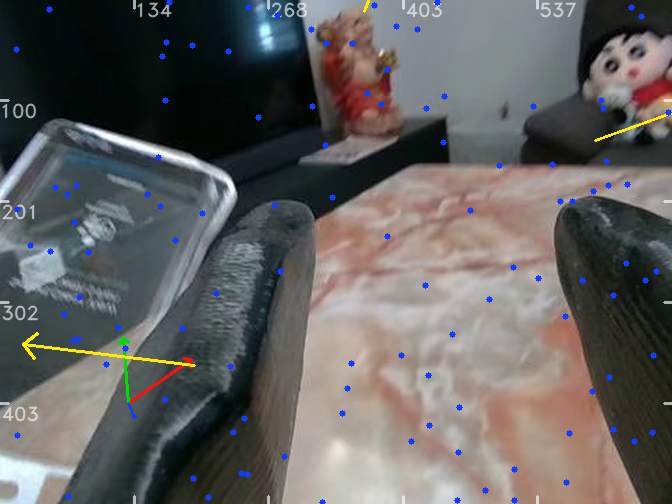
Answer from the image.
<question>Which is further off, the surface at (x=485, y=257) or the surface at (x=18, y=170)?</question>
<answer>The surface at (x=485, y=257)</answer>
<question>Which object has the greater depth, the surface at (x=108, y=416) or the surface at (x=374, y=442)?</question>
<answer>The surface at (x=374, y=442)</answer>
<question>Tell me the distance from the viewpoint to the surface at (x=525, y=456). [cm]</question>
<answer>Approx. 28.9cm</answer>
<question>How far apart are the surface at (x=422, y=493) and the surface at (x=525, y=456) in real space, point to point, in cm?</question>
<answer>Approx. 5.8cm</answer>
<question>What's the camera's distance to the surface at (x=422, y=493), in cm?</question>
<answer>Approx. 27.9cm</answer>
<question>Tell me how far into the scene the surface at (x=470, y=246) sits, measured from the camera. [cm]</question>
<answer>Approx. 54.1cm</answer>
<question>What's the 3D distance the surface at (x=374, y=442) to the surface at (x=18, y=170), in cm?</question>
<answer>Approx. 22.3cm</answer>
